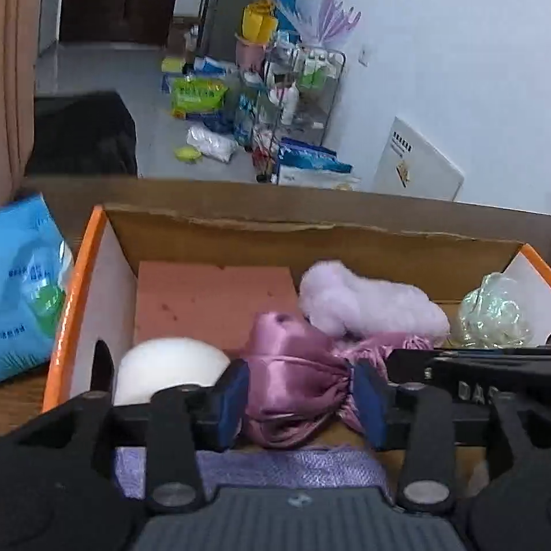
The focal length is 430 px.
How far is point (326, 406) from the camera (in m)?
0.206
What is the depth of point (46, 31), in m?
3.163
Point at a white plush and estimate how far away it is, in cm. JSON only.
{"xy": [172, 363], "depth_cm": 17.9}
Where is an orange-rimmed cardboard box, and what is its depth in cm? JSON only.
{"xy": [102, 291], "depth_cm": 20.8}
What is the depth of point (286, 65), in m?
1.825
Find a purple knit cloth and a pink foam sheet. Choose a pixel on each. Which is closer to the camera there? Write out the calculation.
Purple knit cloth: at (293, 467), depth ≈ 19.4 cm
Pink foam sheet: at (212, 300), depth ≈ 25.4 cm
Depths: 19.4 < 25.4
Closer to the camera: purple knit cloth
